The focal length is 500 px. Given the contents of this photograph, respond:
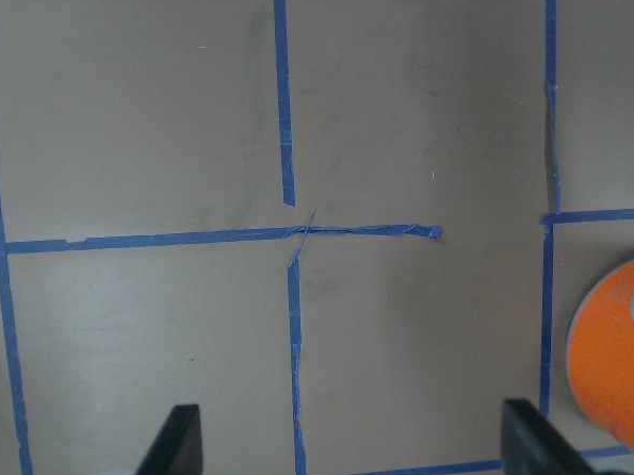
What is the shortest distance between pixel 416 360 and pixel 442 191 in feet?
0.515

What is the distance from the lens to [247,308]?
43.5 cm

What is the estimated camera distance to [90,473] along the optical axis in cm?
44.1

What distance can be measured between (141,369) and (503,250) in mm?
341

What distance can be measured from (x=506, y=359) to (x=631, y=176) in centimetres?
20.4

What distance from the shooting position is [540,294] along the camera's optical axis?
18.18 inches

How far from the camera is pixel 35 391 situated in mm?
426

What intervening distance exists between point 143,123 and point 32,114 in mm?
88

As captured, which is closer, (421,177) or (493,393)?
(421,177)

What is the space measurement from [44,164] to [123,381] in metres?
0.197

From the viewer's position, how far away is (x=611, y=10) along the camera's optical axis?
0.432 meters

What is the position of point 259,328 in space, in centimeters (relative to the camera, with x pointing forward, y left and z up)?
(43.9, 5.1, -8.1)

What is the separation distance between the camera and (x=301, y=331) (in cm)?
44.3

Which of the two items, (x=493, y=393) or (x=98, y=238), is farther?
(x=493, y=393)

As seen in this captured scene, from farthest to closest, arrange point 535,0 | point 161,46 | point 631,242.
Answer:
point 631,242
point 535,0
point 161,46

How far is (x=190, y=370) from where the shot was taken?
0.437 meters

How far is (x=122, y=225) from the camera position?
41.4 centimetres

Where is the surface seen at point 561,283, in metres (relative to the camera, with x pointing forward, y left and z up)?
(0.462, -0.227, -0.043)

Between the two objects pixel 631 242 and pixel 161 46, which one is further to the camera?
pixel 631 242

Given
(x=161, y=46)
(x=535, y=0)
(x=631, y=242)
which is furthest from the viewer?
(x=631, y=242)

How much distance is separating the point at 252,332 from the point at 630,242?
1.181 ft

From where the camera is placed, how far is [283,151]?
1.379 feet

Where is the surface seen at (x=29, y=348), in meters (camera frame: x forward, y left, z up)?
(0.420, 0.247, -0.096)
